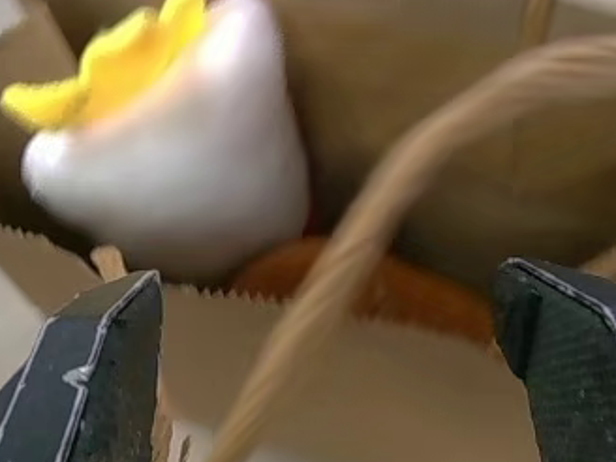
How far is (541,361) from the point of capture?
9.2cm

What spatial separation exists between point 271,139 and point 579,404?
14.2 centimetres

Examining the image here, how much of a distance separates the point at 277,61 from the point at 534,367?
139mm

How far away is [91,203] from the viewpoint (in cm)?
18.9

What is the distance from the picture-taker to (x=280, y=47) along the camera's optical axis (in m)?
0.22

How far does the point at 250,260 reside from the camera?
0.22 m

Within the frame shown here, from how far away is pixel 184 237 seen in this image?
0.20 meters

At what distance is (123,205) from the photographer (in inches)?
7.51

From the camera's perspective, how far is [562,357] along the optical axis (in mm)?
86

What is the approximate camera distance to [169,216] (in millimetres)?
197

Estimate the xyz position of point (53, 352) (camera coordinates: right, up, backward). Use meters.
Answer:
(-0.025, -0.012, -0.072)

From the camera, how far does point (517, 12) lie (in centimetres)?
18.6

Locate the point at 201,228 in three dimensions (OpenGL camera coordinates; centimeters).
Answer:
(-2.9, 0.1, -20.4)

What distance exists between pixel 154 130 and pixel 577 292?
0.416ft

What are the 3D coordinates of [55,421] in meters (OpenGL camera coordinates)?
(-0.022, -0.017, -0.064)
